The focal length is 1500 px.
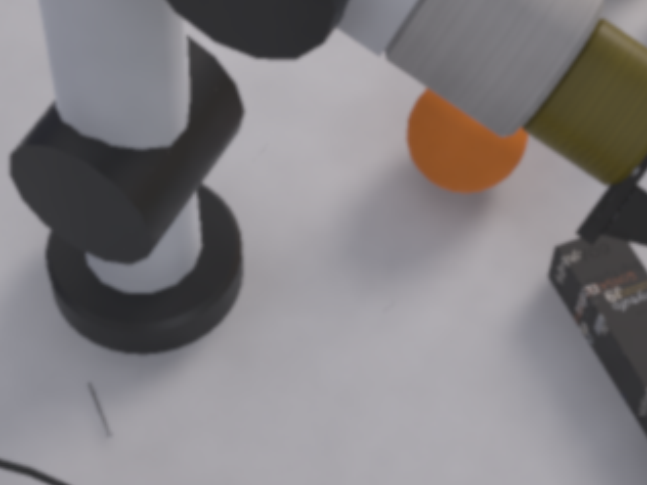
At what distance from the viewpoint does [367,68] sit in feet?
3.57

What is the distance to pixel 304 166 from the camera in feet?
3.40

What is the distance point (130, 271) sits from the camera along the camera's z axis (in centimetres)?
91.4

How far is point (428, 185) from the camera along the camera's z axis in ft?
3.37

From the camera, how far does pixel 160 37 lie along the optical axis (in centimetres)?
75.8

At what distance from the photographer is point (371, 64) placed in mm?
1090

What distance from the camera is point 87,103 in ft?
2.58

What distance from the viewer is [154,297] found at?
36.66 inches
